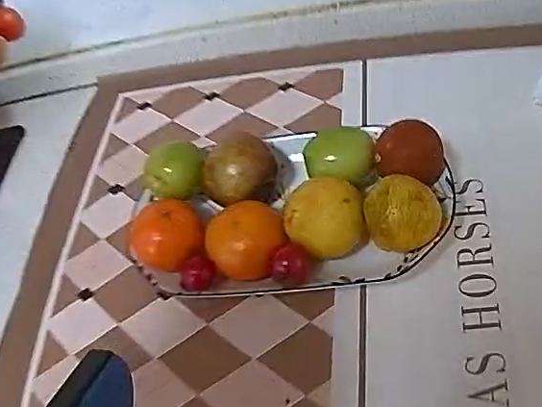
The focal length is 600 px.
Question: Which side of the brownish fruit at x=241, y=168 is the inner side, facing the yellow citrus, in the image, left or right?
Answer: Right

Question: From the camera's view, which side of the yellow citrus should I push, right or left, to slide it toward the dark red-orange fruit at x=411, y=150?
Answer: Left

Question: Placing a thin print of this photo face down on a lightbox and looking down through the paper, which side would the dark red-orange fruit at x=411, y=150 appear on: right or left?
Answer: Left

